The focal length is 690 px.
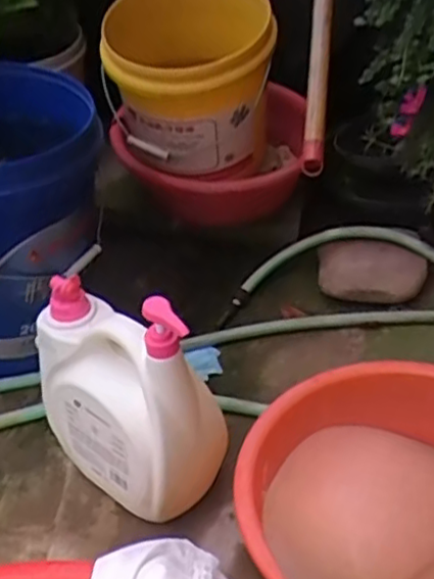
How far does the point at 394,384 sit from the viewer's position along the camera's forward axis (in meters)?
0.836

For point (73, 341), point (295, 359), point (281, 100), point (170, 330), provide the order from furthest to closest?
1. point (281, 100)
2. point (295, 359)
3. point (73, 341)
4. point (170, 330)

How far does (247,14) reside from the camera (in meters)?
1.135

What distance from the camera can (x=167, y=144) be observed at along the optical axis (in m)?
1.144

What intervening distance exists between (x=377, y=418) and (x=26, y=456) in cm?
48.1

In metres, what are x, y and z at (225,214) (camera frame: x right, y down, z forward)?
(0.014, -0.132, 1.245)

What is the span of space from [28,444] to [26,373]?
12.3 cm

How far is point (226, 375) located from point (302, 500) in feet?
2.427

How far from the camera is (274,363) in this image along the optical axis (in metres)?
1.049

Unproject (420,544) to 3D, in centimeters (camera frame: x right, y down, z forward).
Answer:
(8.7, 11.0, 29.5)

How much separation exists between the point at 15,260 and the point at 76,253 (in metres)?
0.103

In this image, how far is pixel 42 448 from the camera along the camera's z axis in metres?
0.957

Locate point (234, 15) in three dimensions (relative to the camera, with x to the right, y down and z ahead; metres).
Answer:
(0.027, -0.432, 1.128)

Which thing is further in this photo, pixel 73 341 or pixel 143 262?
pixel 143 262

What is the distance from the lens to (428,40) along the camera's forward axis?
1009mm

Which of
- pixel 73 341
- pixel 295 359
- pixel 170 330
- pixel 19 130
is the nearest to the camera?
pixel 170 330

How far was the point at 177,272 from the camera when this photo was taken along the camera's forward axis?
1.265 metres

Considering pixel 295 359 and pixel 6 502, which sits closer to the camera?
pixel 6 502

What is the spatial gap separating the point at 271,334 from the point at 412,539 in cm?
79.9

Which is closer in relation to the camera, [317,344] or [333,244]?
[317,344]

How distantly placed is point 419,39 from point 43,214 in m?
0.586

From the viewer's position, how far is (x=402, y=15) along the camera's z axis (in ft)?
3.489

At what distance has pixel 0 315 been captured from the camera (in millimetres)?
981
